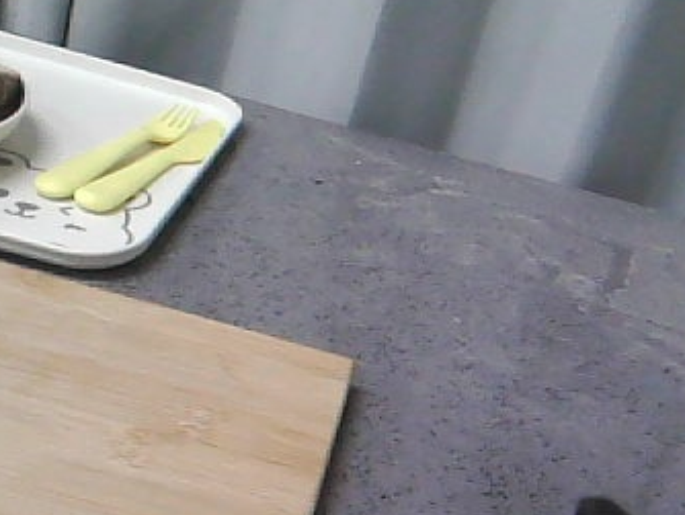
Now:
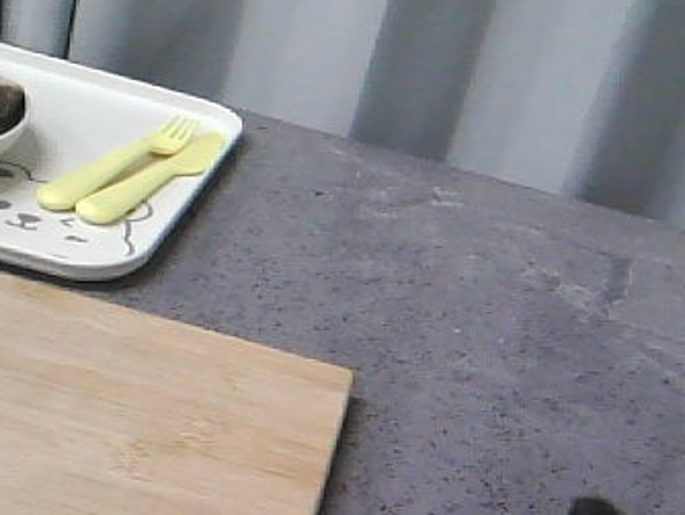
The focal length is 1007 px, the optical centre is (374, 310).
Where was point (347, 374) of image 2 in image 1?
[347, 363]
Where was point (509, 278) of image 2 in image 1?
[509, 267]
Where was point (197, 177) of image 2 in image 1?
[197, 165]
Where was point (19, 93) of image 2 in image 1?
[17, 80]
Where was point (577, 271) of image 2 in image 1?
[578, 260]
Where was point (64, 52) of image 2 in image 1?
[62, 39]
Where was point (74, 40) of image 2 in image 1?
[73, 27]
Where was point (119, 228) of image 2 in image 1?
[118, 217]
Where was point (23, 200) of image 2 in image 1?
[21, 188]
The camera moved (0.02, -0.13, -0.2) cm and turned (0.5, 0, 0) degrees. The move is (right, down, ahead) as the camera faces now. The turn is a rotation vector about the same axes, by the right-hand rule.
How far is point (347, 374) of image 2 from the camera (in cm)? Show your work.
Same point in image 1: (347, 363)
Lens distortion: small
Without the rotation = (347, 363) rotated by (-0.5, 0, 0) degrees = (347, 372)
Disparity in y = 372 − 374 = -2 px, too small to triangulate
Depth by eye ≈ 44.5 cm
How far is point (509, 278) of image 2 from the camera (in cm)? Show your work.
Same point in image 1: (509, 267)
Lens distortion: small
Without the rotation = (509, 267) rotated by (-0.5, 0, 0) degrees = (509, 276)
Disparity in y = 276 − 278 = -2 px, too small to triangulate
Depth by eye ≈ 61.3 cm
